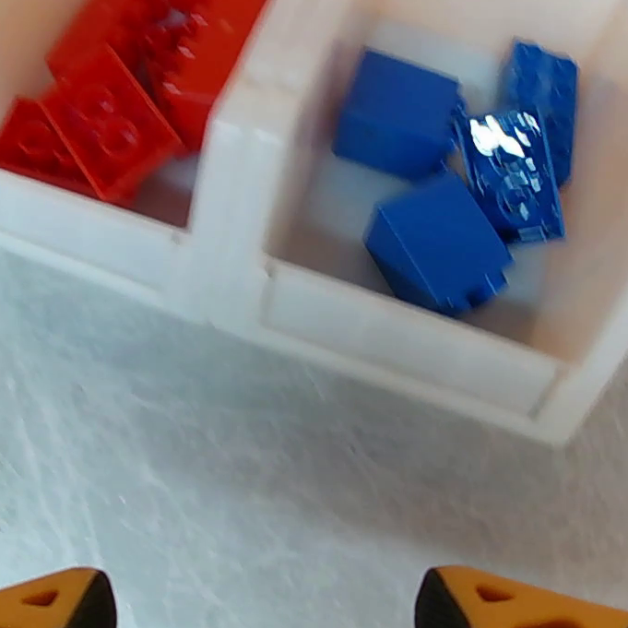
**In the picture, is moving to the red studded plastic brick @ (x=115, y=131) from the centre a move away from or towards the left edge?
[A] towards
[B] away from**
[A]

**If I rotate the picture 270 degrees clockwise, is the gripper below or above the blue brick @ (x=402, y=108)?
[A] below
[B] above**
[A]

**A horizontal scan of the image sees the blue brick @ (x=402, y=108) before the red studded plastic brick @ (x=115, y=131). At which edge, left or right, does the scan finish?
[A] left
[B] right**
[A]

